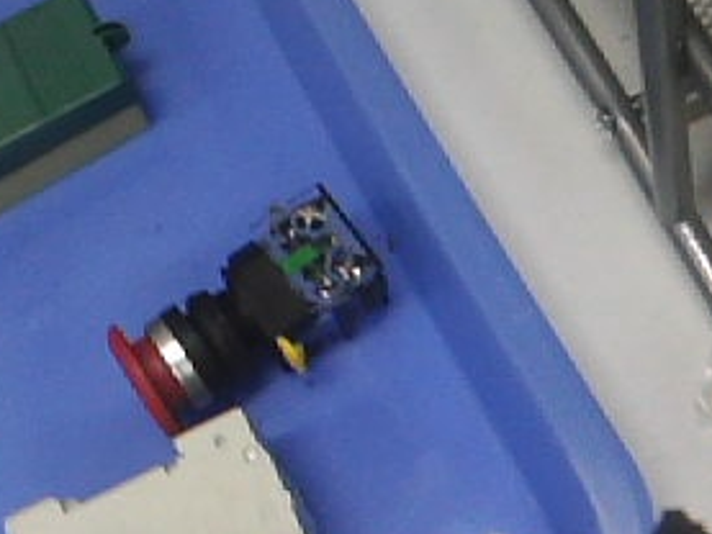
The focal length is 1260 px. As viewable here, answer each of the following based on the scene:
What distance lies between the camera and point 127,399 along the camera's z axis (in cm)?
37.5

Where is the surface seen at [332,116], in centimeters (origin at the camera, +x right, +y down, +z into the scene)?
(-0.7, -4.6, 39.0)

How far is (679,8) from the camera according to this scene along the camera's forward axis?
0.298m

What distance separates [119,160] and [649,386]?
17.9 centimetres

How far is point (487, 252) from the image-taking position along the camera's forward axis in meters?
0.344

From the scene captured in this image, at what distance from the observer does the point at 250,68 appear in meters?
0.411

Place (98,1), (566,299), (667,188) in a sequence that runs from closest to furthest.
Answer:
(667,188)
(566,299)
(98,1)

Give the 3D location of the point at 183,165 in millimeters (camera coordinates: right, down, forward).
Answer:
(-55, -32, 402)

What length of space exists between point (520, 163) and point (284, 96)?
0.256 feet

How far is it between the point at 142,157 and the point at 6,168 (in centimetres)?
4.4

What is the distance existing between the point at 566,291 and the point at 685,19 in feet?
0.302

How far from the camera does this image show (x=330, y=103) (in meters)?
0.390

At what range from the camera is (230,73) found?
412 mm

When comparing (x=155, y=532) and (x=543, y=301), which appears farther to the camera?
(x=543, y=301)

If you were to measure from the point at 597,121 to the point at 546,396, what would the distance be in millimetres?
101

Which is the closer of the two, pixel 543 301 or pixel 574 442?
pixel 574 442

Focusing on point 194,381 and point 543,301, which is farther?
point 543,301

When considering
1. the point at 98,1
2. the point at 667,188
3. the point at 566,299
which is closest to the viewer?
the point at 667,188

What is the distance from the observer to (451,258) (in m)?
0.345

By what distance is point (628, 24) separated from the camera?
40.0cm

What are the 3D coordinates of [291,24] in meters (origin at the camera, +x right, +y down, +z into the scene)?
(-0.020, -0.076, 0.398)

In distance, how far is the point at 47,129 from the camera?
0.385m

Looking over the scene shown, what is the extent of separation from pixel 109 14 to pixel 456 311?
6.59 inches
